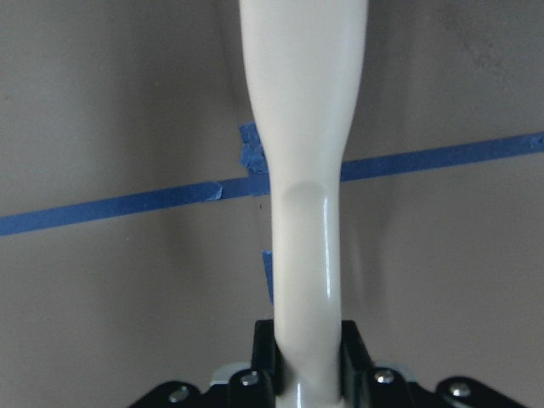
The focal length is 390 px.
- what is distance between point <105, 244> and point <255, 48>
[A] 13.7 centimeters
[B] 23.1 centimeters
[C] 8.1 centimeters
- [A]
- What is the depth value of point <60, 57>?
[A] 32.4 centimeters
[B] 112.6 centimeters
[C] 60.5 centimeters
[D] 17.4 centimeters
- [D]
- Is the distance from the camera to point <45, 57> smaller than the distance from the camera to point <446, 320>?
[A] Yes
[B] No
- [A]
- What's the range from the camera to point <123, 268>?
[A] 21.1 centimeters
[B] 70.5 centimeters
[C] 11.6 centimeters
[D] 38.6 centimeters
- [A]
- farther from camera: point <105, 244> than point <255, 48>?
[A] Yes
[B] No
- [A]
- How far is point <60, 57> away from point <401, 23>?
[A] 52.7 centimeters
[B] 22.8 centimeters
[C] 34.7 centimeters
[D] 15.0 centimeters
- [D]
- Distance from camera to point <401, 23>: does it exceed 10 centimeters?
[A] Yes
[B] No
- [A]
